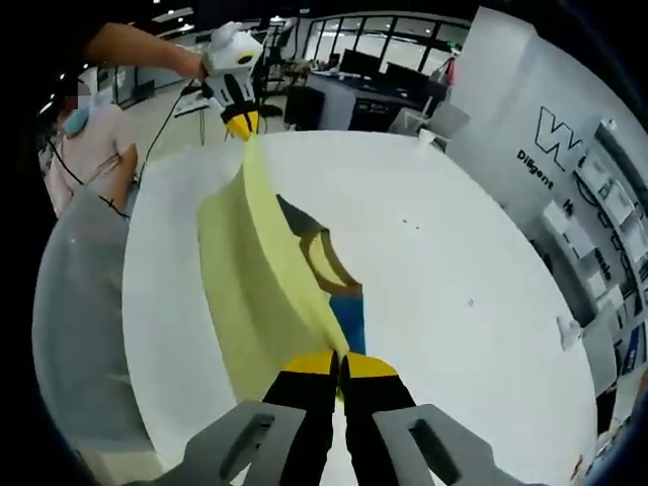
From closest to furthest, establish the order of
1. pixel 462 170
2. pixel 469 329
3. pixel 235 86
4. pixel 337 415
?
1. pixel 337 415
2. pixel 235 86
3. pixel 469 329
4. pixel 462 170

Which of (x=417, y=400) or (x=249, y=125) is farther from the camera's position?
(x=249, y=125)

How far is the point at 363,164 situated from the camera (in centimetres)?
57.7

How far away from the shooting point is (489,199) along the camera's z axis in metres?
0.699

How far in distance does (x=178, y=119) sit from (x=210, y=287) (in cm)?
318.3

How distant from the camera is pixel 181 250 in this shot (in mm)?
297

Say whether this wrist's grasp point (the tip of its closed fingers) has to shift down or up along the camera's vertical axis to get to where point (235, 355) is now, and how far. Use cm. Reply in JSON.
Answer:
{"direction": "down", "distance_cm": 7.3}

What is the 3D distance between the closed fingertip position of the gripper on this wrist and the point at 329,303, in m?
0.175

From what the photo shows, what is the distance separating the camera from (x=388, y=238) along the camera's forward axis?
0.415m

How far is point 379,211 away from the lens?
46.1 centimetres

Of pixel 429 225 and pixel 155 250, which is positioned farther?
pixel 429 225

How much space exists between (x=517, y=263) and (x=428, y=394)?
20.79 inches

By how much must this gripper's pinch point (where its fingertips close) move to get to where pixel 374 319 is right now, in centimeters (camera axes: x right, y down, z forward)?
(4.5, 4.4, 17.7)

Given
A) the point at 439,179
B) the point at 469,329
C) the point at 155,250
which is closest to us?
the point at 155,250

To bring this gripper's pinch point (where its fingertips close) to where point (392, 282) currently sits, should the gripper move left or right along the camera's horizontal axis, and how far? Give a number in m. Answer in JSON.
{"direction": "right", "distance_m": 0.084}

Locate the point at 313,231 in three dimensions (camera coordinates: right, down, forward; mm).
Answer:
(-40, -38, 376)

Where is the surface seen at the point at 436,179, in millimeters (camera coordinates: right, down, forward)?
(343, -250, 646)

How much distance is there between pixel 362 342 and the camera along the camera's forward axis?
273 mm

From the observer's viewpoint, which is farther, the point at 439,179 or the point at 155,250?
the point at 439,179

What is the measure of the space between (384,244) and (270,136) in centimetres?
50.0

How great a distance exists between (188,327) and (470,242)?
61.9 cm

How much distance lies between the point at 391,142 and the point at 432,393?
2.728 feet

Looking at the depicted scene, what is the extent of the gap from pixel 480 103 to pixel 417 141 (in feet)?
5.494

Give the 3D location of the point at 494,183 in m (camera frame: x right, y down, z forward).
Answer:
(1.806, -0.791, 1.866)

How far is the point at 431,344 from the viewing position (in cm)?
29.6

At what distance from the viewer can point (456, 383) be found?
26.0 cm

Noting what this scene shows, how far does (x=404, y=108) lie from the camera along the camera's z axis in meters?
1.846
